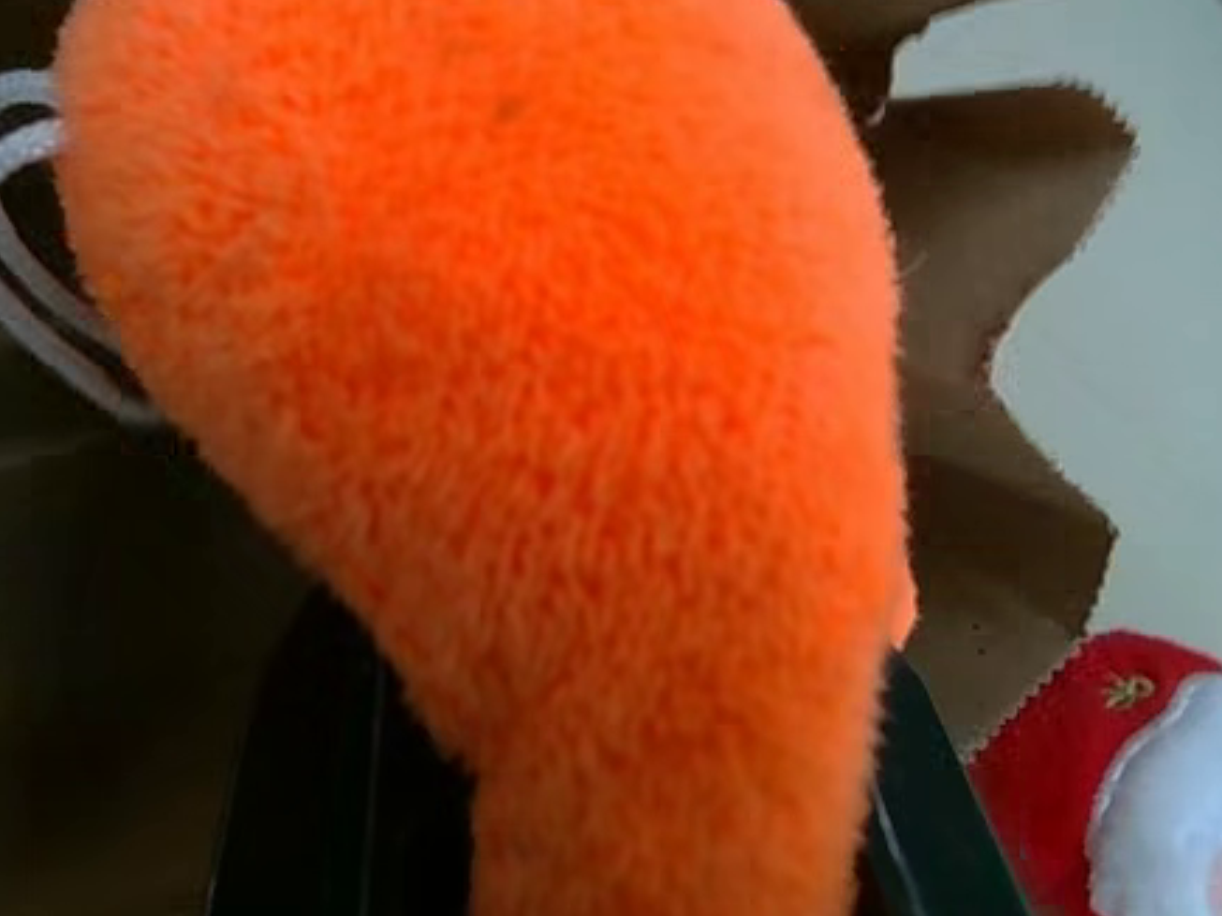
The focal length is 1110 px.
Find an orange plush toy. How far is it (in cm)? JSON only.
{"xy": [470, 200], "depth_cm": 5.8}
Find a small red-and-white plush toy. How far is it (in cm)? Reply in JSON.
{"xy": [1170, 810], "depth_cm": 17.5}
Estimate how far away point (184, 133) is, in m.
0.063
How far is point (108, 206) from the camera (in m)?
0.068
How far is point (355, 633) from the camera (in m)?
0.065
